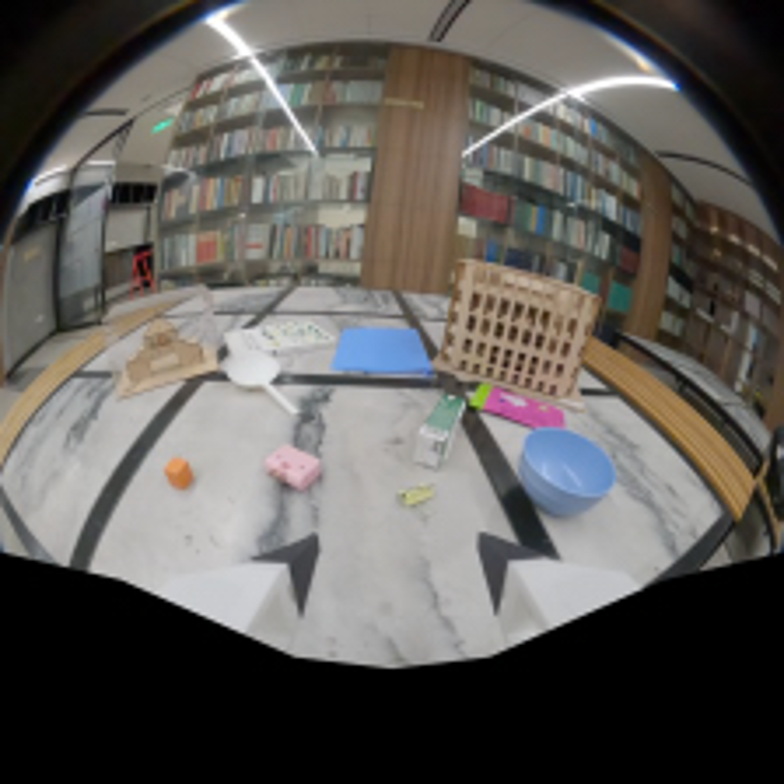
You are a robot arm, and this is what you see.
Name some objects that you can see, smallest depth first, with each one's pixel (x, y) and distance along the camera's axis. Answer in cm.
1. orange cube: [180, 474]; 31.2 cm
2. small yellow-green object: [418, 495]; 36.1 cm
3. pink box: [288, 463]; 37.0 cm
4. green and white box: [435, 439]; 40.0 cm
5. blue bowl: [565, 474]; 40.1 cm
6. pink packet: [523, 411]; 57.6 cm
7. white ladle: [253, 369]; 59.7 cm
8. wooden grid rack: [526, 334]; 64.1 cm
9. blue folder: [393, 351]; 77.5 cm

